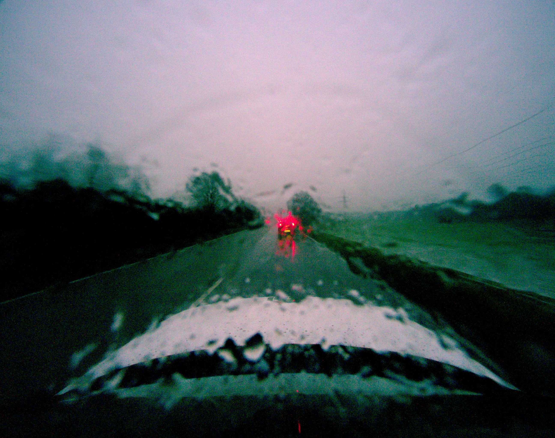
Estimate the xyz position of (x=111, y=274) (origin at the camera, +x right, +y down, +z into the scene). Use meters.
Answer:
(-4.93, 1.63, 6.03)

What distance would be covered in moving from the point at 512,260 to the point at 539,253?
22.2 ft

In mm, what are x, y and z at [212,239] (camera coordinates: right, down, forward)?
(-5386, 1687, 16214)

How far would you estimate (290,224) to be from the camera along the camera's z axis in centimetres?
1834

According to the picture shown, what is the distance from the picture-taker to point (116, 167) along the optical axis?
564 inches

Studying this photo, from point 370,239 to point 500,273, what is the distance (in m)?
26.1

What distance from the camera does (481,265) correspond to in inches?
700

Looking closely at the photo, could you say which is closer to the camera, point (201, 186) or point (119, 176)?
point (119, 176)

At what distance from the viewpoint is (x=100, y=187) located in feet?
49.5

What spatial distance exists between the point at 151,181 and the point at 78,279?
13.7 metres

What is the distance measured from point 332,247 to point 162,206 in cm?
1802

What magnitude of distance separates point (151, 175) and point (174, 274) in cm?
1364

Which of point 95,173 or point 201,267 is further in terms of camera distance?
point 95,173

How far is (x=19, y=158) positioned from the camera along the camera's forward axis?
1065cm

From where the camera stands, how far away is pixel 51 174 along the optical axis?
37.1 ft

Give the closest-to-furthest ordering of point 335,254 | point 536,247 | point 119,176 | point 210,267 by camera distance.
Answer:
1. point 210,267
2. point 335,254
3. point 119,176
4. point 536,247

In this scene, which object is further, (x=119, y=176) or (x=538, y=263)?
(x=538, y=263)

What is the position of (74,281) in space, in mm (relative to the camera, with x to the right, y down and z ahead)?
(-5405, 1655, 5418)

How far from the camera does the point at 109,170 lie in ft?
45.9

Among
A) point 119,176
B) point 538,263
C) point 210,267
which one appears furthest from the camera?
point 538,263

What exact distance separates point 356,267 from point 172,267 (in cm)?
585

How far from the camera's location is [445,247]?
27822mm

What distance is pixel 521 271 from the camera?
52.0 ft
